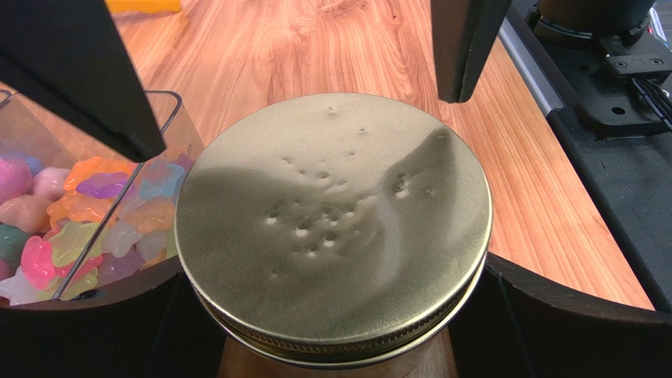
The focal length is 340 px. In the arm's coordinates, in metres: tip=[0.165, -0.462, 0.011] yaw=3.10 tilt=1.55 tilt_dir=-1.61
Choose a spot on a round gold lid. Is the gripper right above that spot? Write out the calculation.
Round gold lid: at (331, 220)
Where the gripper would land: (339, 235)
Error right in the image ≈ 0.005 m, after correcting for the viewing angle (in raw pixels, the point is left of the landing spot)
Error up in the image ≈ -0.033 m, after correcting for the viewing angle (in raw pixels, the point is above the landing spot)
Image right, in the arm's axes = (cos(yaw), sin(yaw)) = (cos(3.10), sin(3.10)) = (-0.999, 0.042)
Image up, in the arm's axes = (-sin(yaw), cos(yaw)) = (-0.042, -0.999)
Move = error right × image right + error up × image up = 0.005 × (-0.999, 0.042) + (-0.033) × (-0.042, -0.999) = (-0.004, 0.033) m
Target = tip + move = (0.165, -0.462) + (-0.004, 0.033) = (0.161, -0.429) m
Distance to move = √((-0.004)² + 0.033²) = 0.033 m
Lined up (within 0.02 m)? 0.033 ≥ 0.02, so no
